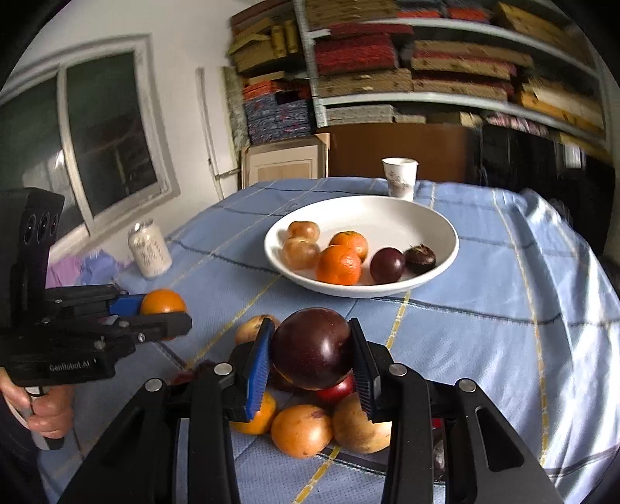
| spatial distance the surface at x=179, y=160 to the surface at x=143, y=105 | 463 mm |
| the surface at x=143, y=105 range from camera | 902 mm |
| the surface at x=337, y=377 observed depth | 97 mm |
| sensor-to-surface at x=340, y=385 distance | 146 mm |
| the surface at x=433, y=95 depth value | 879 mm |
